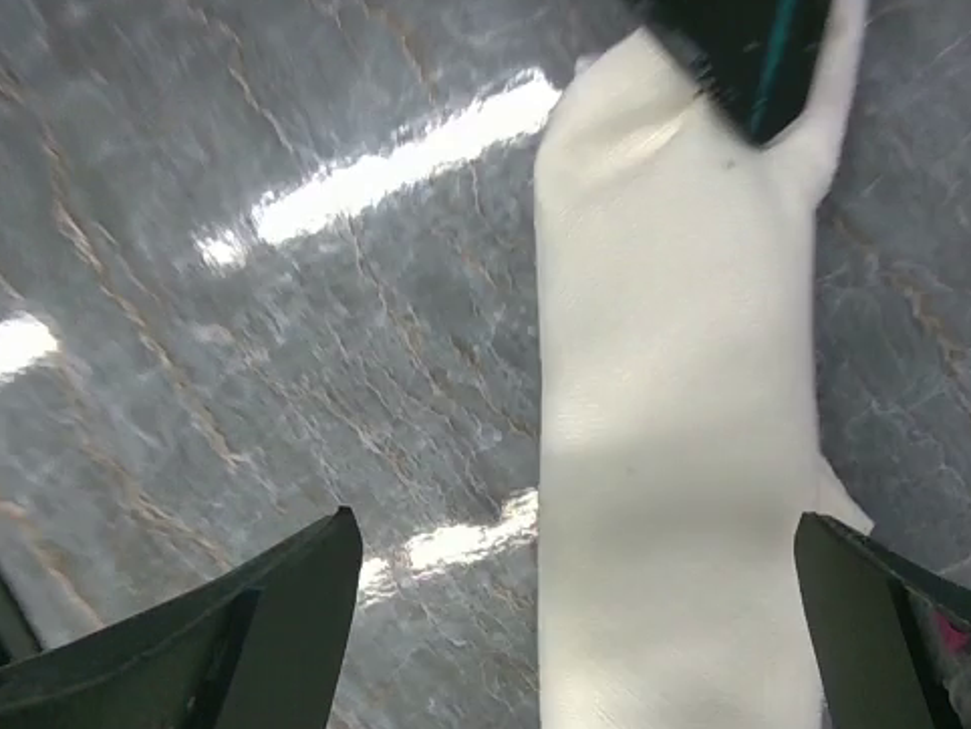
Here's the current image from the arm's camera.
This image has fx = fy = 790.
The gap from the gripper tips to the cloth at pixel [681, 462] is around 2.9 cm.
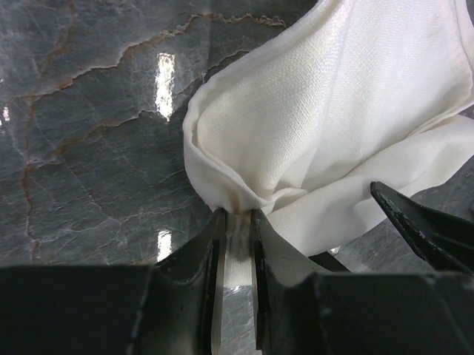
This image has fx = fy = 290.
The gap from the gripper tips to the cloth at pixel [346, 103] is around 9.0 cm.
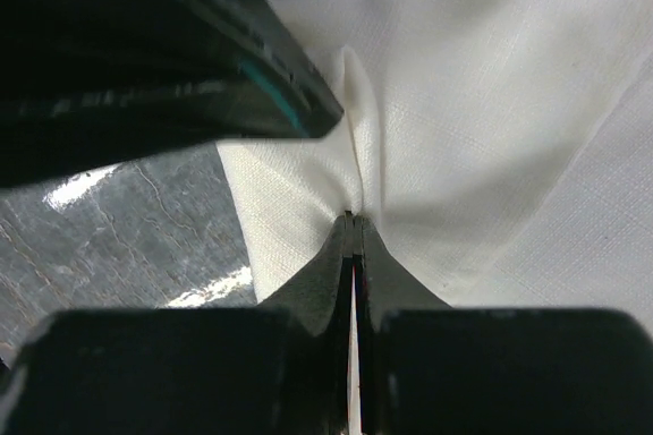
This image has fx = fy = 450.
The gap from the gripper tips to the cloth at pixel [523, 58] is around 7.4 cm.
